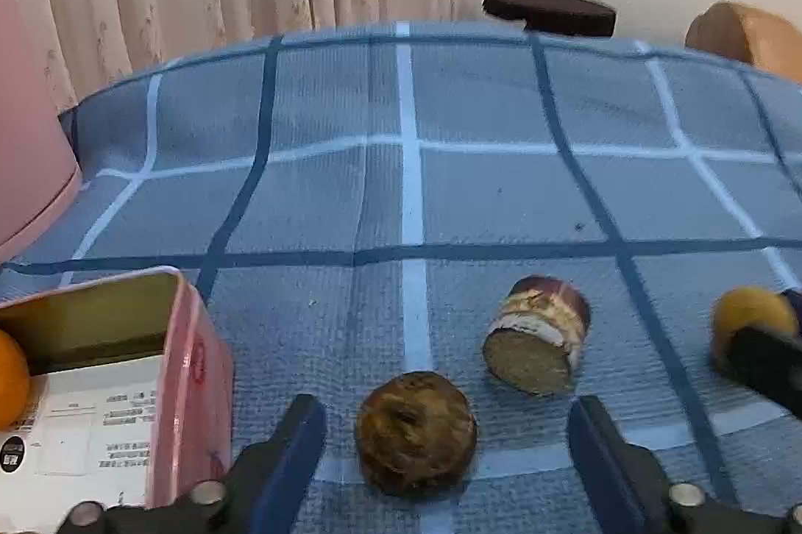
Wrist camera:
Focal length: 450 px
The depth of the small yellow-brown fruit at column 747, row 304 is 10.9 cm.
The breadth of the dark brown mottled round fruit at column 416, row 424 is about 3.7 cm.
Measured from the camera, the dark brown mottled round fruit at column 416, row 424 is 12.9 cm away.
